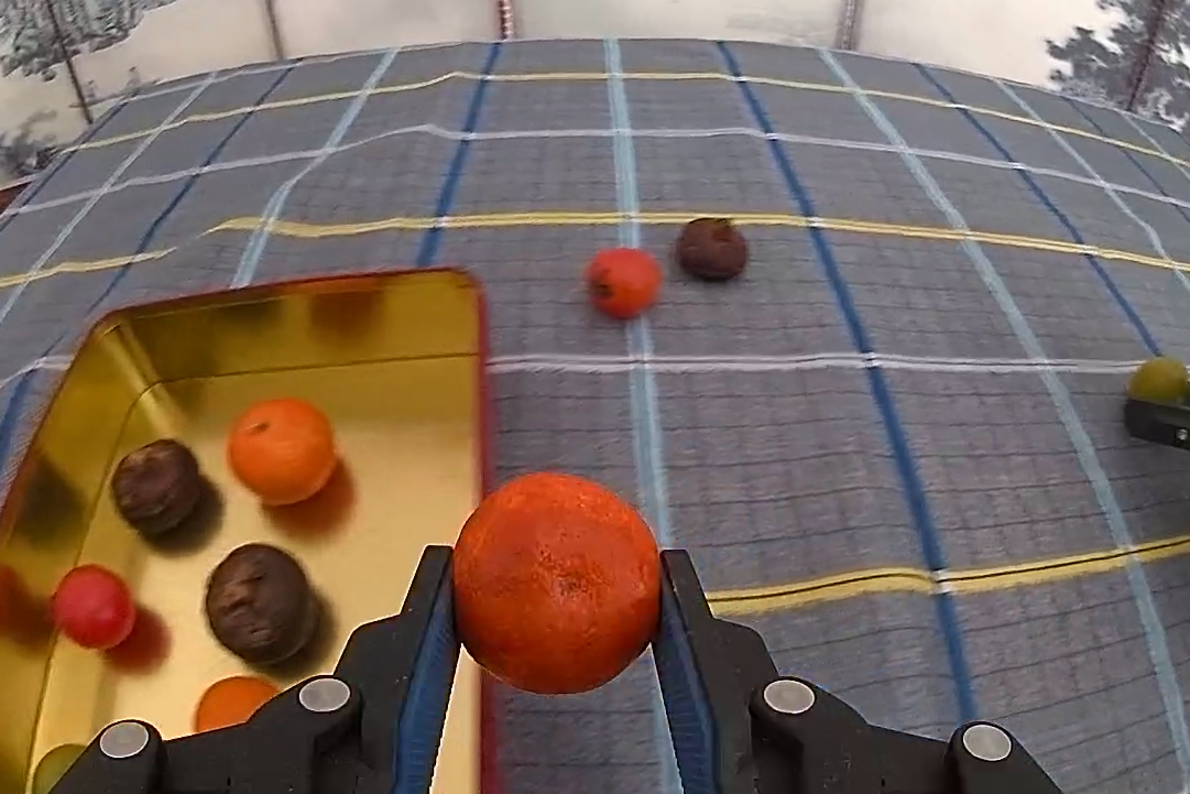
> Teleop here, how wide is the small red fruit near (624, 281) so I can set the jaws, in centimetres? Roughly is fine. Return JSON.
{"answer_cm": 3}
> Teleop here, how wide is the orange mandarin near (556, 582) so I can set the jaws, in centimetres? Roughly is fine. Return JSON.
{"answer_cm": 3}
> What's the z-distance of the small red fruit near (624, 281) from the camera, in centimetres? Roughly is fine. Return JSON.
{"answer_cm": 29}
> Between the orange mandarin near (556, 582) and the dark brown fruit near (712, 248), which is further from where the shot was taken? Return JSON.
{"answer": "dark brown fruit"}
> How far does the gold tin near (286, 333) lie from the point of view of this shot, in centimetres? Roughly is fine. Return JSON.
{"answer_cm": 27}
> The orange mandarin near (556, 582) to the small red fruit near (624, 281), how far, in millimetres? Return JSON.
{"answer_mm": 207}
